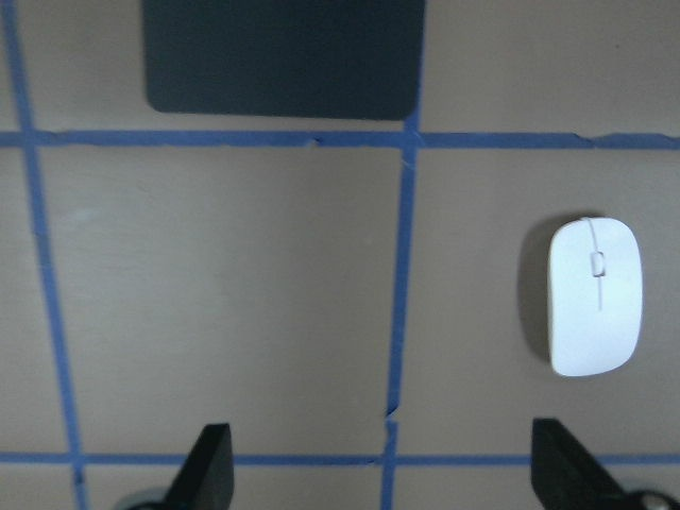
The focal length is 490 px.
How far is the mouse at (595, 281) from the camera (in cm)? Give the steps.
Real size ≈ 10.8 cm
Opposite edges: (595, 218), (595, 373)
Size in the image = 373 - 218 = 155 px
Depth = focal length * real size / size in the image = 490 * 10.8 / 155 = 34.1 cm
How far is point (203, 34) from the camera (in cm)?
28.8
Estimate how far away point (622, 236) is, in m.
0.311
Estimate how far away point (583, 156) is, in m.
0.310
